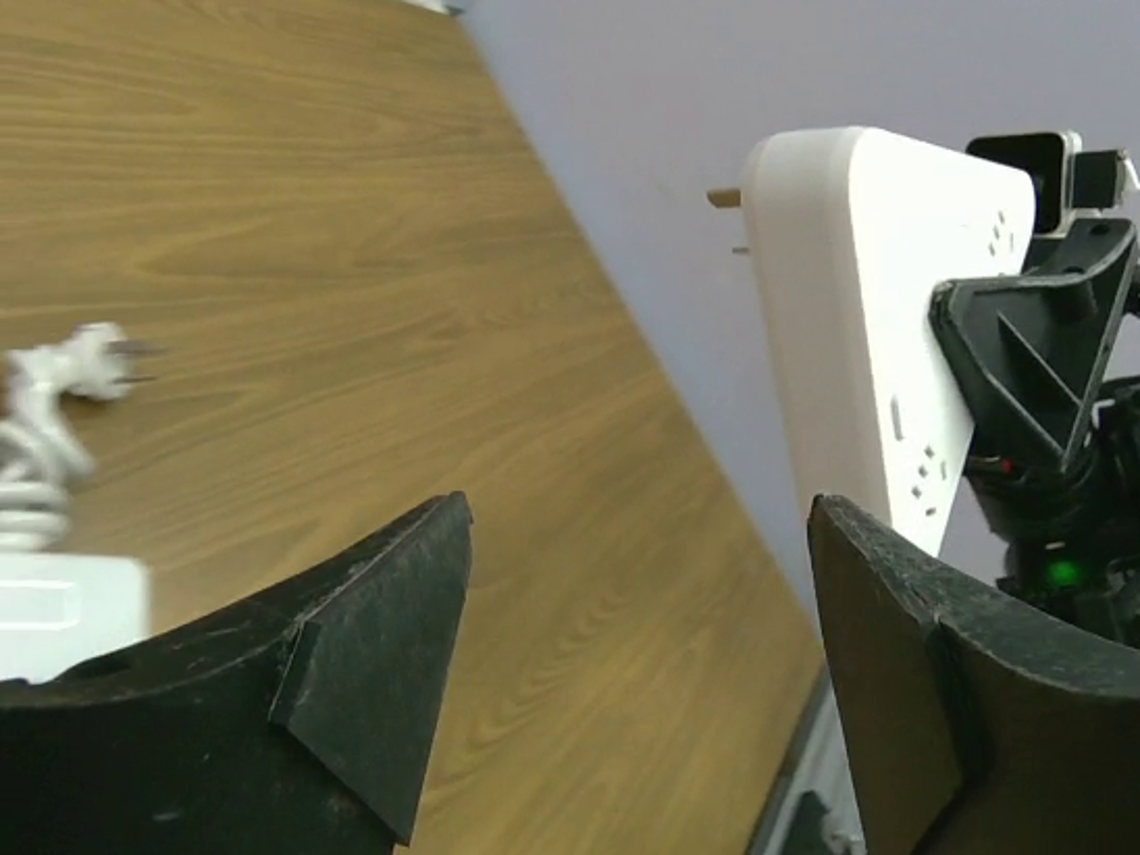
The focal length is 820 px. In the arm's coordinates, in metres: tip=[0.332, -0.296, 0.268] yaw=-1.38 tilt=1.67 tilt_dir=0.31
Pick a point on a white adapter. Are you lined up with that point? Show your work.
White adapter: pixel (862, 215)
Going straight down, the gripper lands at: (50, 852)
Offset right in the picture ≈ 0.015 m
Offset up in the picture ≈ 0.068 m
Picture right, in the arm's axes = (cos(yaw), sin(yaw)) = (cos(-1.38), sin(-1.38)) = (0.190, -0.982)
Picture up, in the arm's axes = (-sin(yaw), cos(yaw)) = (0.982, 0.190)
Move = offset right × picture right + offset up × picture up = 0.015 × (0.190, -0.982) + 0.068 × (0.982, 0.190) = (0.070, -0.002) m
New position = tip + move = (0.332, -0.296) + (0.070, -0.002) = (0.402, -0.298) m
Distance to move = √(0.070² + (-0.002)²) = 0.070 m
Lined up (within 0.02 m)? 0.070 ≥ 0.02, so no
